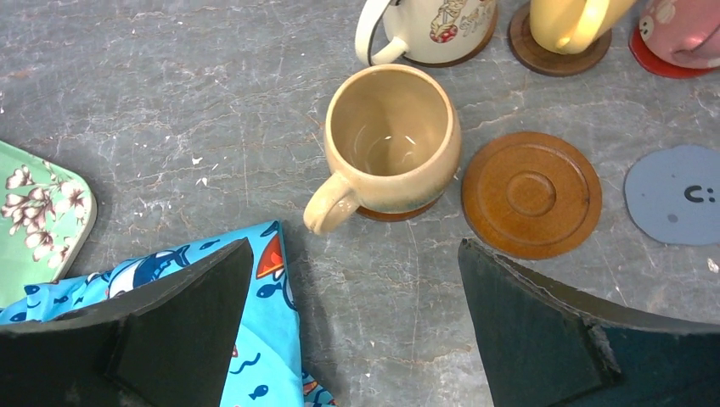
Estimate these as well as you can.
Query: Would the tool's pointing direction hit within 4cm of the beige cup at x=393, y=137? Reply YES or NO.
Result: NO
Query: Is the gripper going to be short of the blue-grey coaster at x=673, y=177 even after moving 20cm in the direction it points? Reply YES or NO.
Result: NO
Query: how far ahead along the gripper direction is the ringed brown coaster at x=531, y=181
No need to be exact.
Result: 13cm
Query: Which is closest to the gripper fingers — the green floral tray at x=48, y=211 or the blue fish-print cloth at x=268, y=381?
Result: the blue fish-print cloth
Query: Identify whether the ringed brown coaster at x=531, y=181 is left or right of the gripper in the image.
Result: right
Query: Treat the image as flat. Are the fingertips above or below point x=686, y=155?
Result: below
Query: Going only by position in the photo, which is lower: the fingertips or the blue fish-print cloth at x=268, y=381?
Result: the blue fish-print cloth at x=268, y=381
